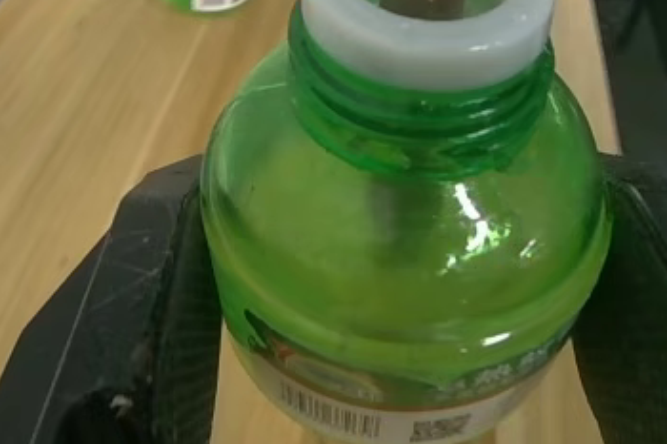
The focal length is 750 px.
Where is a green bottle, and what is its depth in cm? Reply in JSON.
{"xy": [408, 222], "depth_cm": 6.5}
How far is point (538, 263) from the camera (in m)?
0.069
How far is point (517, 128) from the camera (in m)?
0.065
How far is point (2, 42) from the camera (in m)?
0.330
